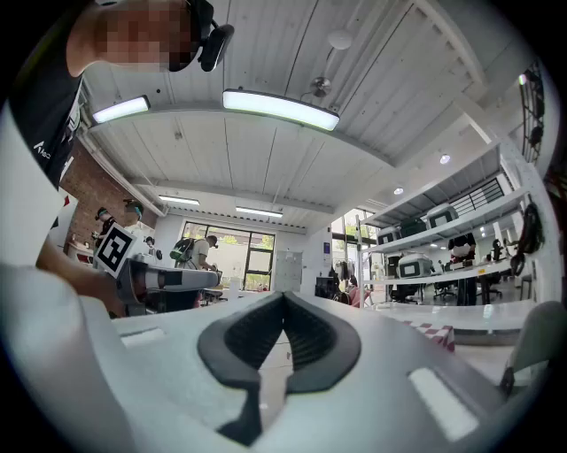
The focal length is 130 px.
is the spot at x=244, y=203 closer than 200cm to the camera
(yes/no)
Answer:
No.
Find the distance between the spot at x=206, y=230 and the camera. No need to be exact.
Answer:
4.95m.
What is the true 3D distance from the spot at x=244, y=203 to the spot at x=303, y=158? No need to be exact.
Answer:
2.31m.
